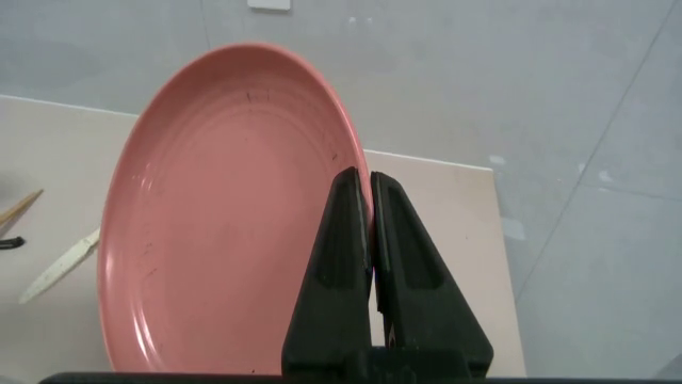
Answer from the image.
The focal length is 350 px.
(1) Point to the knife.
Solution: column 61, row 267
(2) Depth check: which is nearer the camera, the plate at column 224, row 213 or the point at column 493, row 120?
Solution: The plate at column 224, row 213.
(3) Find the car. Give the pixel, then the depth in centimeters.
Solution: No car in view.
